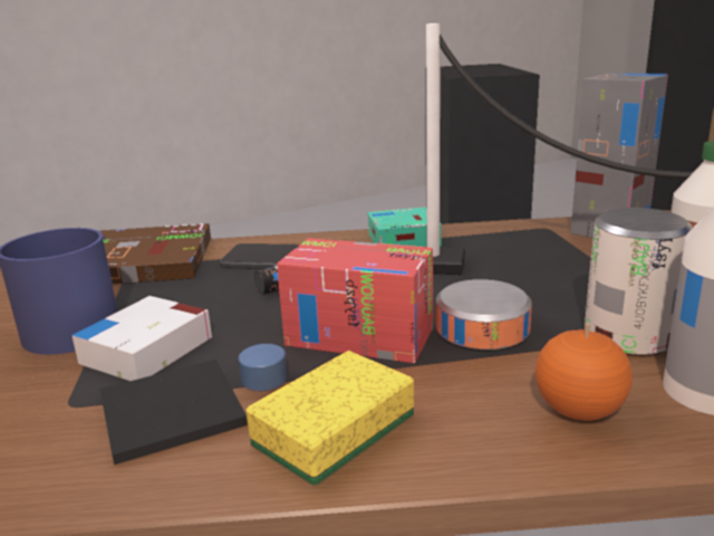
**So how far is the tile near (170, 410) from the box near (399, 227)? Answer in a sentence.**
As the crow flies, the tile near (170, 410) to the box near (399, 227) is 396 millimetres.

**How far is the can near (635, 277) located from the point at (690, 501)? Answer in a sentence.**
The point at (690, 501) lies at a distance from the can near (635, 277) of about 176 millimetres.

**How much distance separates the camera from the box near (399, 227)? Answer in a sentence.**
In camera coordinates, the box near (399, 227) has a depth of 789 millimetres.

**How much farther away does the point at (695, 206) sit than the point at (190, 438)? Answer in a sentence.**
The extra depth of the point at (695, 206) over the point at (190, 438) is 107 millimetres.

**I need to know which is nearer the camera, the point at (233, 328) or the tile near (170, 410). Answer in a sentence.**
Of the point at (233, 328) and the tile near (170, 410), the shallower in depth is the tile near (170, 410).

